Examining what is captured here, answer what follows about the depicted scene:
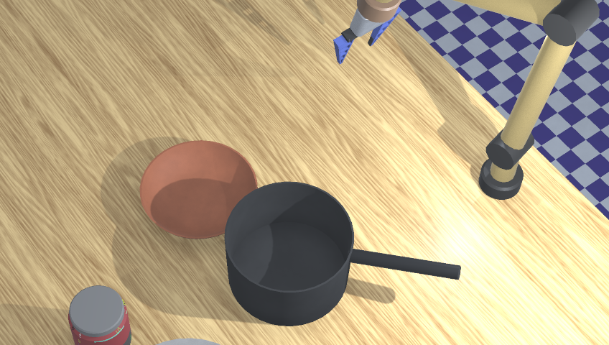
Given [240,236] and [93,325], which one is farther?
[240,236]

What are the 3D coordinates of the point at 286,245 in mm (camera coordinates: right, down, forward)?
(-30, 119, 2030)

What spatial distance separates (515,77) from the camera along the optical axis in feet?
10.30

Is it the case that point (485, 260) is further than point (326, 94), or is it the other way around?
point (326, 94)

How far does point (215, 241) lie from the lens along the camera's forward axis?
2.04 meters

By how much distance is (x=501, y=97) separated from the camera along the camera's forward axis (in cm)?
310.2

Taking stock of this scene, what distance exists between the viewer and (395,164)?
2.13m

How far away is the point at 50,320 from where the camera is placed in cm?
194.6

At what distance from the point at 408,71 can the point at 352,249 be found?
1.551 ft

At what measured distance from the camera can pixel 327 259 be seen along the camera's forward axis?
201.7 centimetres

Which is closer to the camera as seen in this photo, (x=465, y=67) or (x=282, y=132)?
(x=282, y=132)

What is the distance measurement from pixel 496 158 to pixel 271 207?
375mm

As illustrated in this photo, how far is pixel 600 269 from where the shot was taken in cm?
202.5

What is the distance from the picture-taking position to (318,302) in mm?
1908

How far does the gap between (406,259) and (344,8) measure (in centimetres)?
63.6

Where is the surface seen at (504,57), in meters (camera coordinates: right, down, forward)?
(0.511, -0.295, 3.176)

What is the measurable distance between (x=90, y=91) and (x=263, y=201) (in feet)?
1.39
